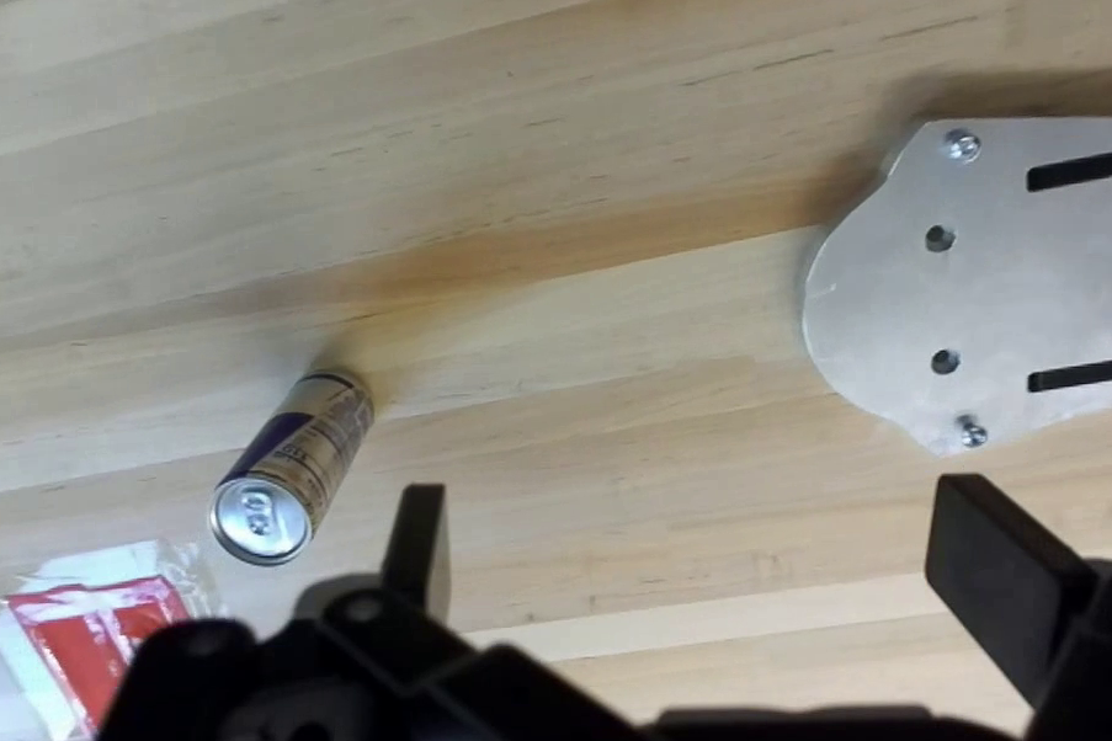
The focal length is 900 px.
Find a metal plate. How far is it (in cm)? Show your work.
Location: (1067, 262)
Opposite edges: (1048, 120), (1055, 422)
Apparent size = √((1055 − 1048)² + (422 − 120)²) = 302 px
Real size ≈ 16.1 cm
Distance from the camera = focal length × real size ÷ apparent size = 900 × 16.1 ÷ 302 = 48.0 cm
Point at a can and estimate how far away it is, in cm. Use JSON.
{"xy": [278, 486], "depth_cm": 42.7}
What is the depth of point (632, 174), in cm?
47.5
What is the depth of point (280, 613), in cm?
62.9
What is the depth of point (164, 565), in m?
0.620
